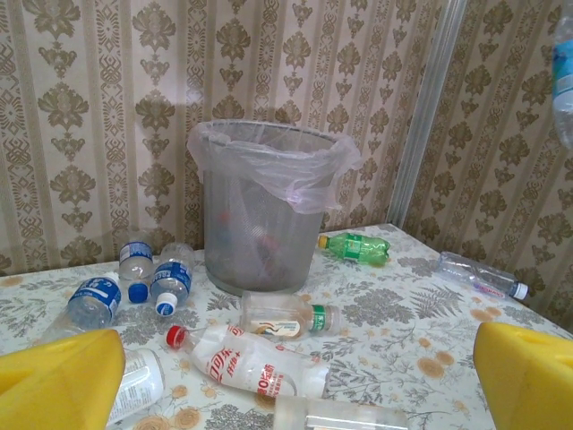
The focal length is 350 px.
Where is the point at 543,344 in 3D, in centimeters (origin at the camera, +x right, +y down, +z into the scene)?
(5.6, 2.8, 7.6)

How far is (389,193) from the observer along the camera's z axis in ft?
3.489

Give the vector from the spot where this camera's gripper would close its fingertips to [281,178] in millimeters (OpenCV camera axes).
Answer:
(-13, -88, 418)

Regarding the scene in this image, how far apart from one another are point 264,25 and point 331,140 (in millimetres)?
254

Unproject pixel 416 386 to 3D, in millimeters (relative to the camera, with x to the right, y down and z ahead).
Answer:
(186, 249, 505)

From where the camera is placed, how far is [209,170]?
562 millimetres

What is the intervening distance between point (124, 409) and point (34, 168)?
42.2cm

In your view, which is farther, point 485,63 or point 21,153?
point 485,63

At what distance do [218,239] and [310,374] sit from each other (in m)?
0.282

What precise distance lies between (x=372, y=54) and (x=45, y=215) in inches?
30.07

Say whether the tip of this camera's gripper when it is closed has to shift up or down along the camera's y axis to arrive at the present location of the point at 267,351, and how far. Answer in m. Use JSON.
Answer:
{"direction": "down", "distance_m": 0.149}

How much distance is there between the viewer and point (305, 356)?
1.544 feet

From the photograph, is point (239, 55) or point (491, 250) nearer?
point (239, 55)

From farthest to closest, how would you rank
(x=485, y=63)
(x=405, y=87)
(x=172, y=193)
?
1. (x=405, y=87)
2. (x=485, y=63)
3. (x=172, y=193)

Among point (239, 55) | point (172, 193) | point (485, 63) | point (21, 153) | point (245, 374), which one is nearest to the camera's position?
point (245, 374)

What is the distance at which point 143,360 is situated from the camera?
0.402 metres

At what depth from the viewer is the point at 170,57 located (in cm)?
60.5

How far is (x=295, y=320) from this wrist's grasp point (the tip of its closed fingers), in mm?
462

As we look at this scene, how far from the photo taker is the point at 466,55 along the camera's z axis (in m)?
0.862

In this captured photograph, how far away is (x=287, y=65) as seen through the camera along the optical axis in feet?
2.377

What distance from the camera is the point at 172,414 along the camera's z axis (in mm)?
415

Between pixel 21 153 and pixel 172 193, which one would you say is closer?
pixel 21 153

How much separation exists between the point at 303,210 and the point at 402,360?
0.284 meters

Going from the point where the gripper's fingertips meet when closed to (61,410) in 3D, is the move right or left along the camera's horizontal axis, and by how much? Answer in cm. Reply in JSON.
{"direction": "left", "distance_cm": 5.0}

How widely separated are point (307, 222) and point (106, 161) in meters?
0.374

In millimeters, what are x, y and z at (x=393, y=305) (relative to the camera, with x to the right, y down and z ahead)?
(203, 175, 680)

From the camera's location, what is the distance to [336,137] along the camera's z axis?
26.62 inches
